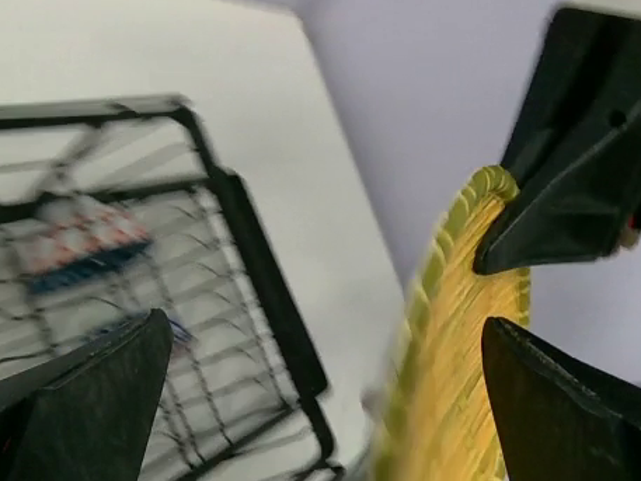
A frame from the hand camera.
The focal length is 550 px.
Where is the plate at pixel (455, 411) left-right relative to the gripper fingers, and how far, in inches? right 1.8
